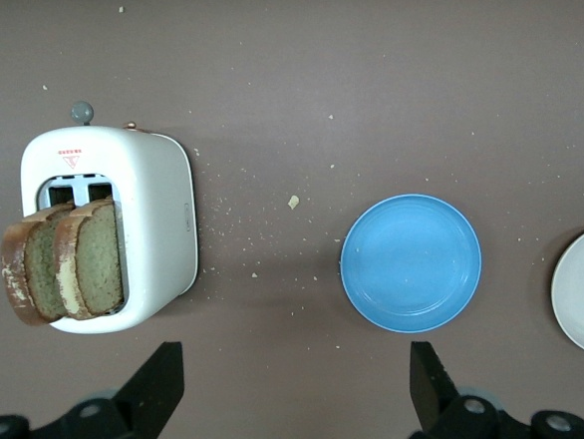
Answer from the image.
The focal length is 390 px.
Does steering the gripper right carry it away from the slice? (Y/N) Y
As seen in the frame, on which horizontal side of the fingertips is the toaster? left
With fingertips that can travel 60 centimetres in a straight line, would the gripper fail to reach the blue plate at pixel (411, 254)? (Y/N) N
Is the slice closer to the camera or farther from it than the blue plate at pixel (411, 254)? closer
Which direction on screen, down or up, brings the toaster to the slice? down
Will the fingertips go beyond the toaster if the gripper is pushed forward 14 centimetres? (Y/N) N
